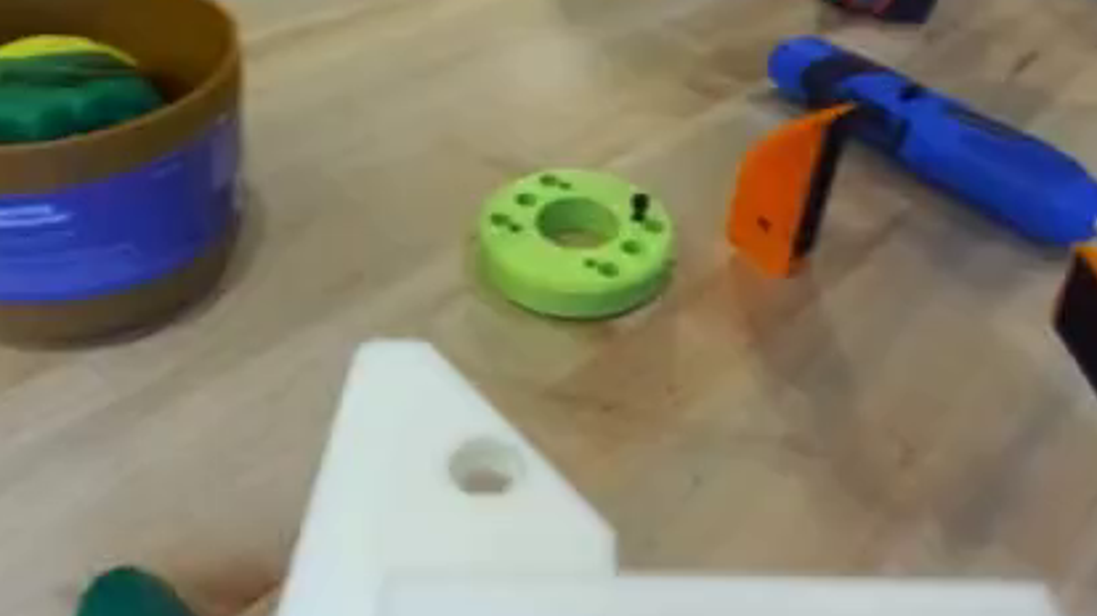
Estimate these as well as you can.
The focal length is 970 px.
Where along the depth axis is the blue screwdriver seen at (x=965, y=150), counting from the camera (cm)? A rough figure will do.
49 cm

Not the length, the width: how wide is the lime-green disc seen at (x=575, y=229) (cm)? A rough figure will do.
9 cm

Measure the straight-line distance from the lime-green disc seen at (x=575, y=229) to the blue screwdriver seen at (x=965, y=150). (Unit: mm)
205 mm

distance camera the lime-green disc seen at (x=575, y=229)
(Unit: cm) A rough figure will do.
46 cm

